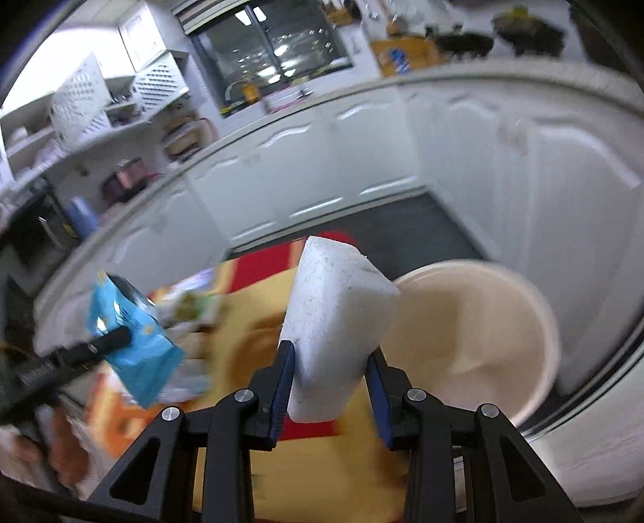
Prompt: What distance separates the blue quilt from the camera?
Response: not in the image

